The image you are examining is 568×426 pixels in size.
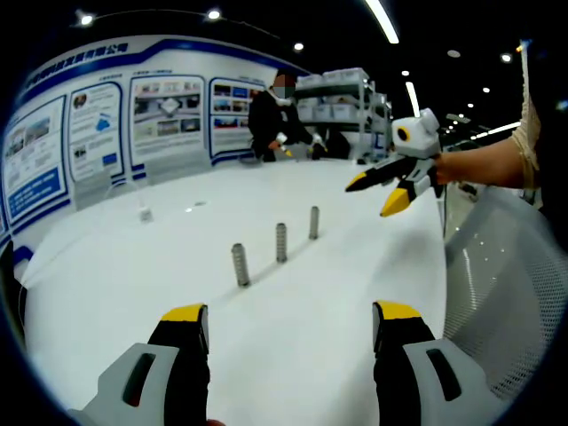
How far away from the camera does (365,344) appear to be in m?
0.139

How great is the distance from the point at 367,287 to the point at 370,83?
2.960 m

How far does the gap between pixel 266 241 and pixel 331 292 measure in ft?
0.497

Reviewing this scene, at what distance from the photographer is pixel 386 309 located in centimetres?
8.8

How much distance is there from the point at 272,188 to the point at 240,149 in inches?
82.17

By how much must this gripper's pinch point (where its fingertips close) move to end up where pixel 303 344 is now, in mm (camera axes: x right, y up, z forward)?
(12, -60, 31)

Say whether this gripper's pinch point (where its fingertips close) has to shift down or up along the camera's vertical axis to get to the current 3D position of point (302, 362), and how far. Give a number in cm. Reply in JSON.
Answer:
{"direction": "down", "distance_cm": 6.8}

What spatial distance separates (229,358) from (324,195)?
0.519 metres

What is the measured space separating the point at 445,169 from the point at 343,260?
0.778 feet

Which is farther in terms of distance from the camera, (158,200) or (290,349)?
(158,200)

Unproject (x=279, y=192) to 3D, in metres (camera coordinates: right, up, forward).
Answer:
(-0.026, 0.083, 0.611)

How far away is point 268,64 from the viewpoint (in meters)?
2.247

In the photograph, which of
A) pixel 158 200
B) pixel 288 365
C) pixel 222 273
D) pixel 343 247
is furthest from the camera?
pixel 158 200

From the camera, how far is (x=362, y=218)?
0.416 meters

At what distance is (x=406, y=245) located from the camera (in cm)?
30.2

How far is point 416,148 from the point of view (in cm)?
23.0

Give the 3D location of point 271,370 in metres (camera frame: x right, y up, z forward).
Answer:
(-0.013, -0.130, 0.120)

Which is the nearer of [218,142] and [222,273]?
[222,273]

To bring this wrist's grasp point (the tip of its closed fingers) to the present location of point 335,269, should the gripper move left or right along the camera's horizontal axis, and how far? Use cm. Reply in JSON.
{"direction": "right", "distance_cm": 6.4}

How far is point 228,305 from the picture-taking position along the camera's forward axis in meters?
0.190

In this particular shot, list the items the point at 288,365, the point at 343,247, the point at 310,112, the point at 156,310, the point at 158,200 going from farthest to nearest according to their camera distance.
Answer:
the point at 310,112 > the point at 158,200 > the point at 343,247 > the point at 156,310 > the point at 288,365

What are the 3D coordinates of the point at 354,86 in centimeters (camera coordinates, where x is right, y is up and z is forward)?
(90.7, 176.0, 196.4)

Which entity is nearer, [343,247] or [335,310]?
[335,310]

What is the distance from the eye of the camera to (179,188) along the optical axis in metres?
0.718

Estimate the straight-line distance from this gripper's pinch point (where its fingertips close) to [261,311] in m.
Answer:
0.087

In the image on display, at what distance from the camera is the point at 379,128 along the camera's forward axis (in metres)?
2.698

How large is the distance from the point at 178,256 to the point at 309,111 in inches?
116.09
